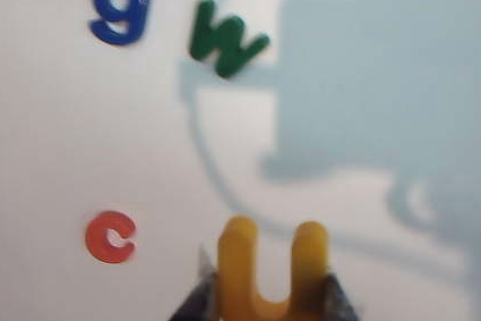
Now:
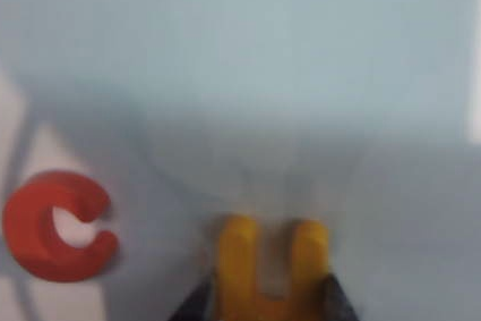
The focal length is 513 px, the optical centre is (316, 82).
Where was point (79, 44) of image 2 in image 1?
[142, 162]
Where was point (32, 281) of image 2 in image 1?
[91, 258]
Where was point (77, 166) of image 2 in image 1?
[127, 212]
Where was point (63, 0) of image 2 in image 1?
[140, 144]
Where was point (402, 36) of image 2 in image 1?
[278, 194]
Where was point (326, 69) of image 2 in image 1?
[244, 199]
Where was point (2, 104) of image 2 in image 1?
[101, 178]
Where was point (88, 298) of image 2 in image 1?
[116, 272]
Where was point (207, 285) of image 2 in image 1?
on the gripper
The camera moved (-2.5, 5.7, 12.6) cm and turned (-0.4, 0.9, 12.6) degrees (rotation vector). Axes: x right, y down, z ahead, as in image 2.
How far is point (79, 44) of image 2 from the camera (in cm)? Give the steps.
Match in image 1: (142, 162)
Lens distortion: small
With the camera's turn undone = (142, 162) rotated by (0.4, -0.9, -12.6) degrees = (155, 196)
Disparity in y = 196 - 44 = 152 px
Pixels from centre = 196 - 82 = 114 px
Depth = (focal length * move down - pixels from centre * move ahead) / disparity = (513 * 5.7 - 114 * 12.6) / 152 = (2924.1 - 1436.4) / 152 = 1487.7 / 152 = 9.8 cm
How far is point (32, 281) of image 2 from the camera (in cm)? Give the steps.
Match in image 1: (91, 258)
Lens distortion: small
With the camera's turn undone = (91, 258) rotated by (0.4, -0.9, -12.6) degrees = (126, 301)
Disparity in x = 126 - 32 = 94 px
Pixels from centre = 126 - 316 = -190 px
Depth = (focal length * move right - pixels from centre * move ahead) / disparity = (513 * (-2.5) - (-190) * 12.6) / 94 = (-1282.5 - (-2394)) / 94 = 1111.5 / 94 = 11.8 cm
